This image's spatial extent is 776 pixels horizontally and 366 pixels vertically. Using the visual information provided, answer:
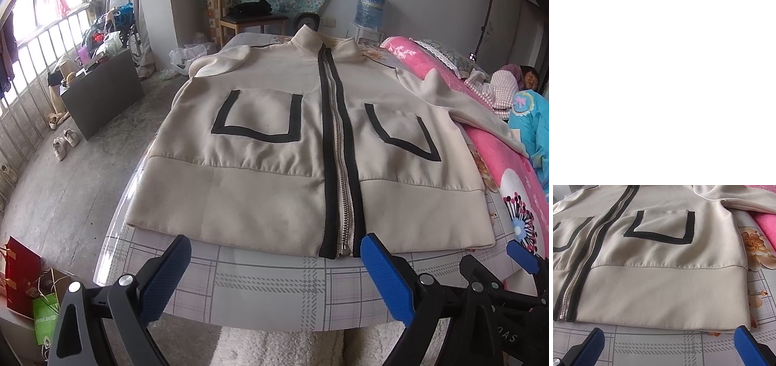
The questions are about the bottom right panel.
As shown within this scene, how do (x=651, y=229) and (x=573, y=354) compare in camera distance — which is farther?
(x=651, y=229)

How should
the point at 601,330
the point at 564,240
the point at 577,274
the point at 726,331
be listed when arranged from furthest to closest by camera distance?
the point at 564,240 → the point at 577,274 → the point at 726,331 → the point at 601,330

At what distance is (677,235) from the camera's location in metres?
0.263

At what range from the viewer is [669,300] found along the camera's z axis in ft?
0.616

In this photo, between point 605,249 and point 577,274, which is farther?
point 605,249

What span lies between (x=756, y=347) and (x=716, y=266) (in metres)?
0.150

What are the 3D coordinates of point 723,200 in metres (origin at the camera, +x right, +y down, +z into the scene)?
(0.127, -0.166, 0.304)

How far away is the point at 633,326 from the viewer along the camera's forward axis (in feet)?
0.564

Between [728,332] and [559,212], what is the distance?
530 millimetres

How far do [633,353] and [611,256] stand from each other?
0.145m

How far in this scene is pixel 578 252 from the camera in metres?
0.253

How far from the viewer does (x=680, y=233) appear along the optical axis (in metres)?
0.267

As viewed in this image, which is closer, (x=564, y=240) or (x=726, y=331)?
(x=726, y=331)

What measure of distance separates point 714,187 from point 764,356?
0.411 metres

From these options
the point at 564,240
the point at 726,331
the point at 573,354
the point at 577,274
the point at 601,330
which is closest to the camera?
the point at 573,354

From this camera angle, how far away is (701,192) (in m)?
0.384

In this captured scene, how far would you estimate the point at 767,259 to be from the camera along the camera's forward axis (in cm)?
21.1

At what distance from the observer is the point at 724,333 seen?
16.2cm

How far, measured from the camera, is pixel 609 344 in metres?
0.158

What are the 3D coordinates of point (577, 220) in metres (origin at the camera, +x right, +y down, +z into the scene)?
(-0.211, -0.137, 0.333)

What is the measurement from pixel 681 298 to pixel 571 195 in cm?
56.7

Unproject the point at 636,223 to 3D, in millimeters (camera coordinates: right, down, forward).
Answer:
(-54, -101, 293)

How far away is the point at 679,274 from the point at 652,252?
0.057m
